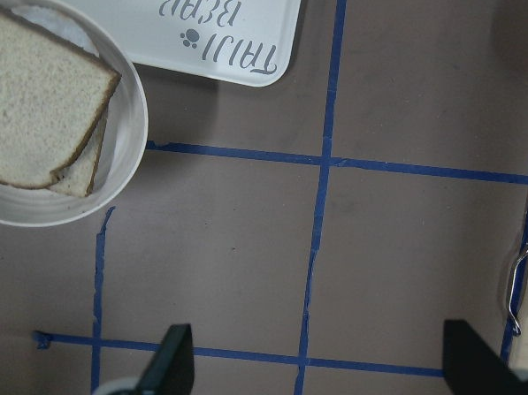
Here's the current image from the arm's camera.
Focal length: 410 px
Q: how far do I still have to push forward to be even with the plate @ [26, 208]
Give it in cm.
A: Approximately 21.1 centimeters.
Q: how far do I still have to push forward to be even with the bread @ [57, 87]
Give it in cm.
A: Approximately 16.5 centimeters.
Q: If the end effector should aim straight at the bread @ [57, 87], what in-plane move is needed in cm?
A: 18.5 centimeters left and 11.2 centimeters up.
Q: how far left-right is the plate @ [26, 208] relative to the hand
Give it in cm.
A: It comes to 24.5 centimeters left.
